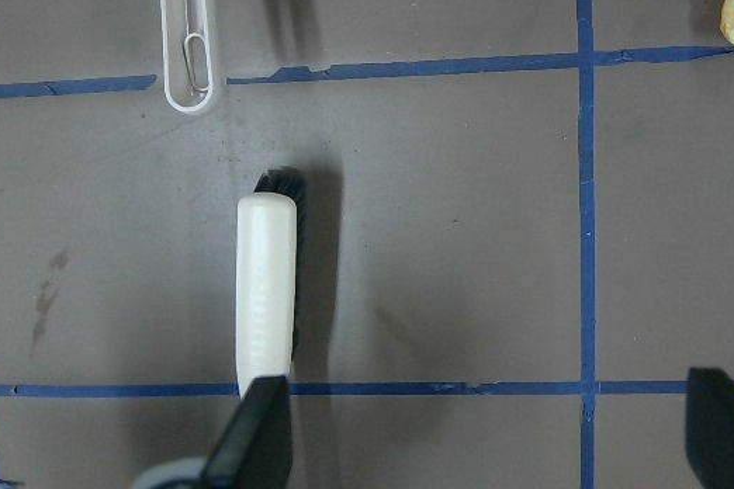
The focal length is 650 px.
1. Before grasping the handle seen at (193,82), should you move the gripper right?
No
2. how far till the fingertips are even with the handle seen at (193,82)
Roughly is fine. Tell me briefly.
Close to 9 in.
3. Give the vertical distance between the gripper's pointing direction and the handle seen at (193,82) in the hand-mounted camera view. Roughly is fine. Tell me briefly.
Estimate: 3 in up.
